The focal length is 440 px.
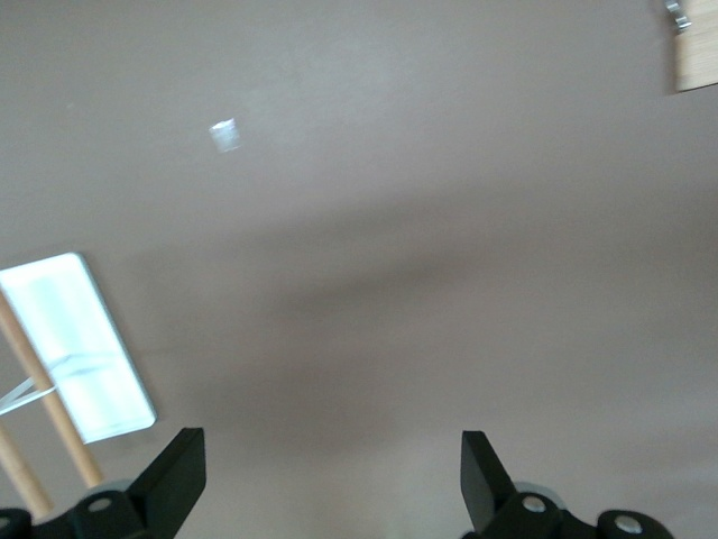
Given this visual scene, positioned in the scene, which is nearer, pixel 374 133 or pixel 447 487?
pixel 374 133

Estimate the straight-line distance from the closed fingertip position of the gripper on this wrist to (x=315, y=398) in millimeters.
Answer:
429

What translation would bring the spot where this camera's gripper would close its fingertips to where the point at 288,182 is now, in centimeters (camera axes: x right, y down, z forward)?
(-7.3, -16.7, 33.0)

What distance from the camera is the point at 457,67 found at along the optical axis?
1.539 feet

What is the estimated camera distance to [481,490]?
0.121 m

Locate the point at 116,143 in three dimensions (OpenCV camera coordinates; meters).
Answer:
(-0.269, -0.143, 0.470)

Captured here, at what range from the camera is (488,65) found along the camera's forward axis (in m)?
0.471

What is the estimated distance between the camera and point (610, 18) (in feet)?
1.521

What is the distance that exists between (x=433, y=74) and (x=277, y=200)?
0.221m

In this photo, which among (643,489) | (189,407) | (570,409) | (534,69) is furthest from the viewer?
(643,489)

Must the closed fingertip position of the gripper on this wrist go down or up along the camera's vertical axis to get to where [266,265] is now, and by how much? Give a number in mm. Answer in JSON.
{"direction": "up", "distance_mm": 73}

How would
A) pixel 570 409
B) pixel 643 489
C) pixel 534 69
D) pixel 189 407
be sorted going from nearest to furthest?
pixel 534 69
pixel 189 407
pixel 570 409
pixel 643 489

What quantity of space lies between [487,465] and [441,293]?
428 mm

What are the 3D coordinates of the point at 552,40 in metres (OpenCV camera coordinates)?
(0.206, -0.253, 0.467)

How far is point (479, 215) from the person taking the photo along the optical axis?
1.702 feet

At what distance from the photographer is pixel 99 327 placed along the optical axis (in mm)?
529

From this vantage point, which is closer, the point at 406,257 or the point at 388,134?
the point at 388,134

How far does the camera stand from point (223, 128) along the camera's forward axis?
0.473 m

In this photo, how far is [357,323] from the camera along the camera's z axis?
55.0 centimetres

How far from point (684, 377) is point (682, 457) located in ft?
0.453

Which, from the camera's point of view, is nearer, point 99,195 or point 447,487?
point 99,195

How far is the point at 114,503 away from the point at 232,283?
1.427 feet

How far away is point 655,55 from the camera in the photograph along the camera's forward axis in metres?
0.477

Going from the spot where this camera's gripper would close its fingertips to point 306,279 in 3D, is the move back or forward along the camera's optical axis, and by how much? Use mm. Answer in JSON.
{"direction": "forward", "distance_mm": 365}

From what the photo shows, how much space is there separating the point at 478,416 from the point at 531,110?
0.399 meters

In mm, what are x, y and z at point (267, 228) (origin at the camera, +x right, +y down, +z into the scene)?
(-111, -53, 508)

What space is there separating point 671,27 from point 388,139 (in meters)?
0.328
